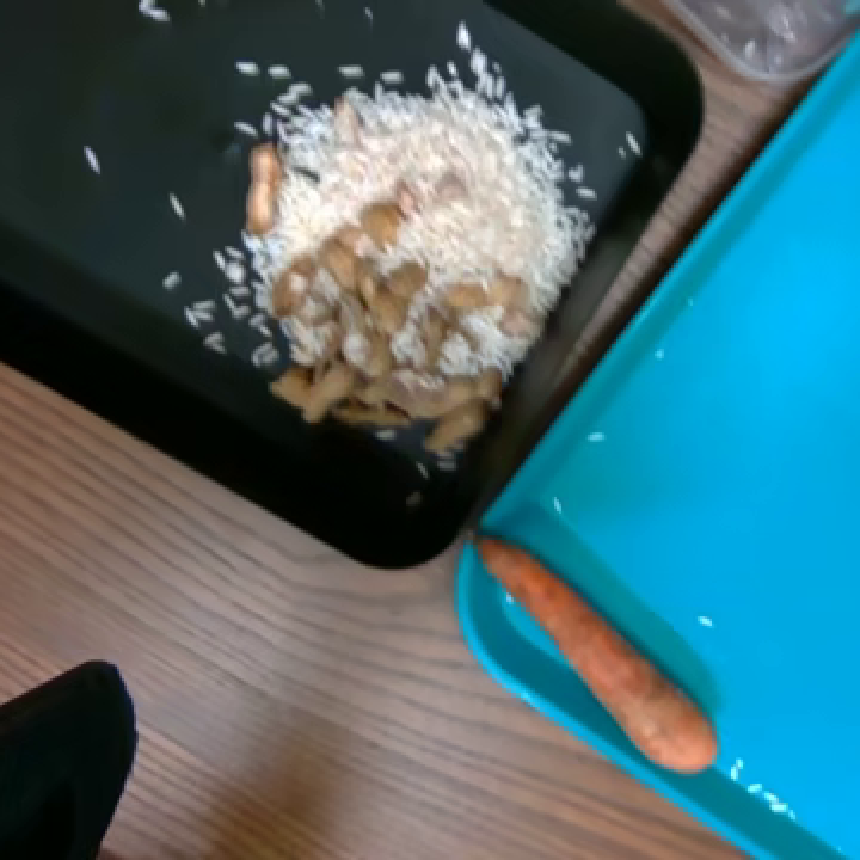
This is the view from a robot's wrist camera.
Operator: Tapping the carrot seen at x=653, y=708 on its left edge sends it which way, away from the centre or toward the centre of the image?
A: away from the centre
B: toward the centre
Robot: A
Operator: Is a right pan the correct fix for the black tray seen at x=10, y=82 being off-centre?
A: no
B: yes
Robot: A
